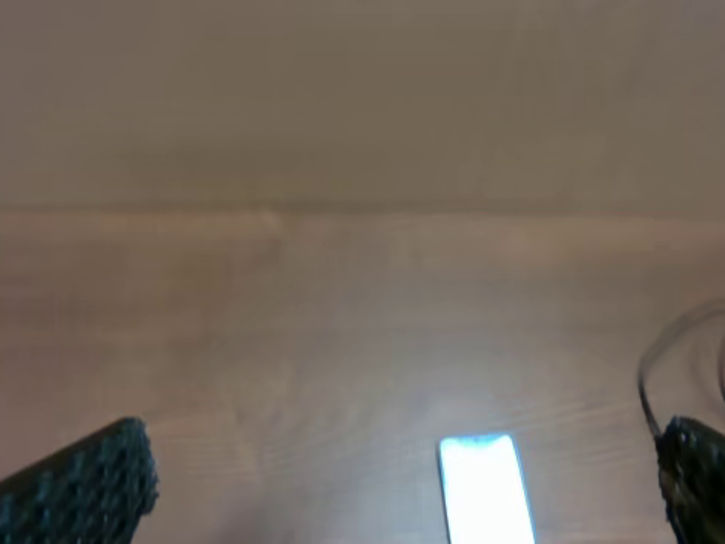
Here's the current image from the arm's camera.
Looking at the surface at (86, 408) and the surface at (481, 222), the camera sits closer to the surface at (86, 408).
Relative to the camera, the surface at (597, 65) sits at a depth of 454 mm.
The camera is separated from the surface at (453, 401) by 493 mm.
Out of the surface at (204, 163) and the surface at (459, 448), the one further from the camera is the surface at (204, 163).
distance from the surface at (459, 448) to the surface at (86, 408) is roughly 356 mm
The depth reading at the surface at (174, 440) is 465 mm.
